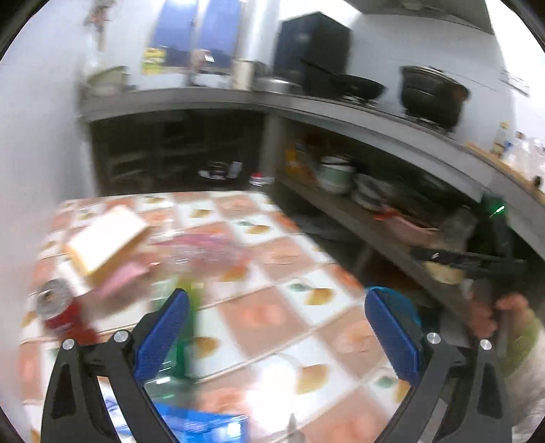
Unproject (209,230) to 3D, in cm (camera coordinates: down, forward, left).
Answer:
(1.8, 42.4, 12.6)

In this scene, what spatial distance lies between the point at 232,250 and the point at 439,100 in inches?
30.42

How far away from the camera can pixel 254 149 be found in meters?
1.55

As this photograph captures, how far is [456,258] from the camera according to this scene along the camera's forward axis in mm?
178

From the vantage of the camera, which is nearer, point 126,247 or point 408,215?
point 126,247

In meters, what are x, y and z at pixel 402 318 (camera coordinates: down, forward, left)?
(0.043, 0.077, -0.058)

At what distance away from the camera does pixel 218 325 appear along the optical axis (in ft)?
0.82

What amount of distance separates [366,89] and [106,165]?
159.0 centimetres

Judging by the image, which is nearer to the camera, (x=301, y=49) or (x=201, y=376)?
(x=201, y=376)

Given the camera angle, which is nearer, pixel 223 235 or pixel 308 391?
pixel 308 391

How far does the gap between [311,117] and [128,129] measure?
1173 millimetres

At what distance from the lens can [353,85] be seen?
792 millimetres

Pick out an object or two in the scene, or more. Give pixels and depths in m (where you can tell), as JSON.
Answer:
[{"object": "red can", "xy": [58, 307]}, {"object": "blue packet", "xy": [204, 429]}, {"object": "counter", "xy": [310, 101], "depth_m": 0.748}, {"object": "table", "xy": [310, 263], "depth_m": 0.381}, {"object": "pale box", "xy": [105, 242], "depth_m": 0.222}]

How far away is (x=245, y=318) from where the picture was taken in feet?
0.87

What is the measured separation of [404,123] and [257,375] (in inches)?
25.75

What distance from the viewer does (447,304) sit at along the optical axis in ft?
1.64

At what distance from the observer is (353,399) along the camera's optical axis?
17.4 centimetres

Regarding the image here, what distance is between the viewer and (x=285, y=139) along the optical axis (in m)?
1.06
